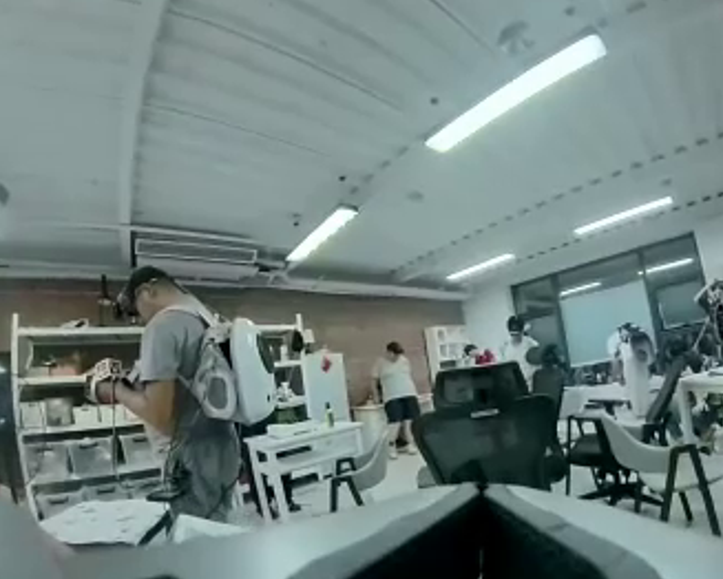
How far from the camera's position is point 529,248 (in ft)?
13.94

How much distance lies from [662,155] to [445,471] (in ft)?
11.49

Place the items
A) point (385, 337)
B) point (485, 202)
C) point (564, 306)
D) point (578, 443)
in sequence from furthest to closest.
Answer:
point (385, 337)
point (564, 306)
point (485, 202)
point (578, 443)

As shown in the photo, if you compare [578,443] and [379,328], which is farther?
[379,328]

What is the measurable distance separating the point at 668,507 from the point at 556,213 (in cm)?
336.6

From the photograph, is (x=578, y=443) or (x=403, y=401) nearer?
(x=578, y=443)

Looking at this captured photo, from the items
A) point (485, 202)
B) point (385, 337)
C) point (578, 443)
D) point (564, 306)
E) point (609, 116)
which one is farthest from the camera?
point (385, 337)

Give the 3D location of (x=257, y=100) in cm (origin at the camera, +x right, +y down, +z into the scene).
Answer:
(-73.1, -120.9, 217.0)

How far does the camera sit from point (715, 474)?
2.386 feet

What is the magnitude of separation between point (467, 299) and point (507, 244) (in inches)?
41.01

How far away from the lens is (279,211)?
360.4 centimetres

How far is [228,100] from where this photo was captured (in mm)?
2155

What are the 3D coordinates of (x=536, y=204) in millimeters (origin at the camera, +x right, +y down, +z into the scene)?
(1963, -1058, 3505)

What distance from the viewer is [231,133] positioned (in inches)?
96.75

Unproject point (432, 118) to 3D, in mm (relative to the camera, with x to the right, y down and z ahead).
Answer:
(444, -1257, 2317)

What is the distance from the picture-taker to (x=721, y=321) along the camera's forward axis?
2.24m

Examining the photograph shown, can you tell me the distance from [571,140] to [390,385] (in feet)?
11.67

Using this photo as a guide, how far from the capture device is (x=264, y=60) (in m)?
1.87

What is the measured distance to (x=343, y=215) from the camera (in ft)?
9.78

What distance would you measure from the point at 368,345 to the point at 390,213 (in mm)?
2039

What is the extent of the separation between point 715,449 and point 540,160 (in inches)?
121.93

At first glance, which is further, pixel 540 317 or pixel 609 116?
pixel 540 317

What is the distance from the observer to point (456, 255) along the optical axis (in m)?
4.46
